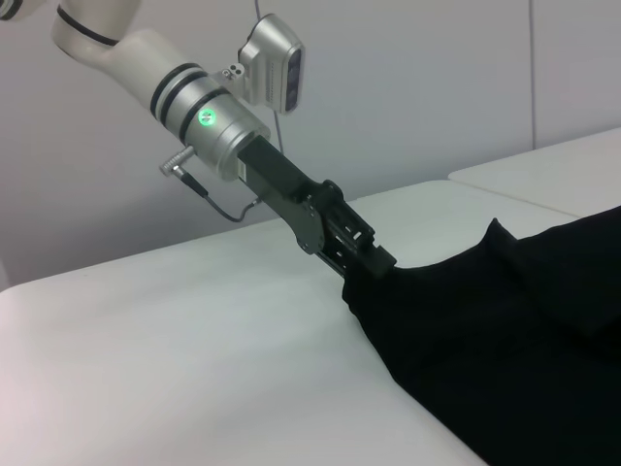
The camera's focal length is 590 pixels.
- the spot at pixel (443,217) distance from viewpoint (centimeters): 68.3
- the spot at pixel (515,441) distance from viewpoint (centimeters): 31.6
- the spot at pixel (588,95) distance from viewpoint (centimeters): 94.0
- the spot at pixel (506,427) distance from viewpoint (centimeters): 32.6
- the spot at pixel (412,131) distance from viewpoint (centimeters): 86.7
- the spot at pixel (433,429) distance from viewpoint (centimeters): 33.5
